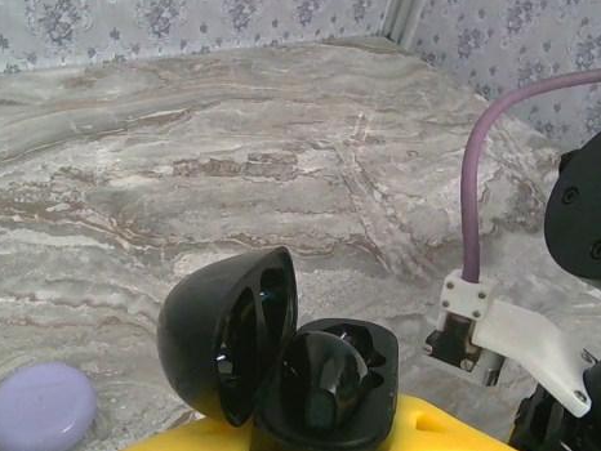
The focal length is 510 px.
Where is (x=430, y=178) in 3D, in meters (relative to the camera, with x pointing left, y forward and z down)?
(-0.134, 0.523, -0.048)

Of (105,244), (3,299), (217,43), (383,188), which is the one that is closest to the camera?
(3,299)

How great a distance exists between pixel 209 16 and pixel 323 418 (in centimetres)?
65.7

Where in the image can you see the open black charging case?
(316, 442)

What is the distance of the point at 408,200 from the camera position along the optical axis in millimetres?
485

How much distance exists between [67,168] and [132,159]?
0.172ft

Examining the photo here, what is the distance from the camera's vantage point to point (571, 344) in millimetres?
237

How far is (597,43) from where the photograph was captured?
2.168ft

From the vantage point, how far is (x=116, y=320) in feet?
1.031

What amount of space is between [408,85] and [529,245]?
31.5 centimetres

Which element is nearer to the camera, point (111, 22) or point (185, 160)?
point (185, 160)

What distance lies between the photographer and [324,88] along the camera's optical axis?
2.067 ft

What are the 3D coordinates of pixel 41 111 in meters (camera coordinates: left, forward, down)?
(0.234, 0.464, -0.103)

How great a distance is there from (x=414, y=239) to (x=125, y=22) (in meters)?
0.407

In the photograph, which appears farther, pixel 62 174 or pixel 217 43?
pixel 217 43

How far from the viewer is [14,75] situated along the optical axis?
498 mm

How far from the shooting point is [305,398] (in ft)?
0.228

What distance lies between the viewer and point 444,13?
0.820 metres
